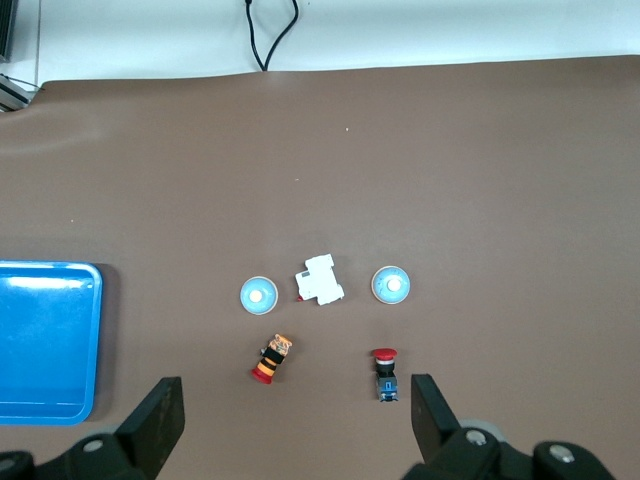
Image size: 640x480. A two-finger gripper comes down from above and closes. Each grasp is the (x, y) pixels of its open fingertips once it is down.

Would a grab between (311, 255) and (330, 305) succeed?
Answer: Yes

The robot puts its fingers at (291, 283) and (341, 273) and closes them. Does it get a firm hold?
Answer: Yes

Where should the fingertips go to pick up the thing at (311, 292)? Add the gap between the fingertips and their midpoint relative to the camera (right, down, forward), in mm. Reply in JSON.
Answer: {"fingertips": [[317, 253], [317, 306]], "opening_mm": 90, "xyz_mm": [-8, 65, 657]}

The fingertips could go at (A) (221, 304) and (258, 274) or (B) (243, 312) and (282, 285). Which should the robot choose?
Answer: B

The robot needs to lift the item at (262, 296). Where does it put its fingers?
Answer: [[256, 269], [265, 318]]

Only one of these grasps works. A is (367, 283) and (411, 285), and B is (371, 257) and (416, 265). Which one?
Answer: A

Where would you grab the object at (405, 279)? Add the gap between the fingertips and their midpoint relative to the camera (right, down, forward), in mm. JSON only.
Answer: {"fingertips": [[388, 307], [390, 260]], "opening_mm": 79, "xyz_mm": [113, 72, 654]}

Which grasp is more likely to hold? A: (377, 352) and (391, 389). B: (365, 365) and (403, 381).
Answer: B

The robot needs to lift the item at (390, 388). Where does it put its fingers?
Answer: [[370, 372], [399, 372]]

